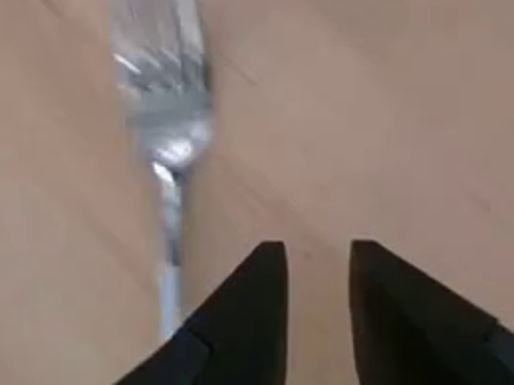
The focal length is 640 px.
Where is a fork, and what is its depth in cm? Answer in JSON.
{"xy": [155, 24], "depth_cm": 20.6}
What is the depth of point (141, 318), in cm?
19.3
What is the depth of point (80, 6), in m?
0.212
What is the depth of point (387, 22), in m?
0.192
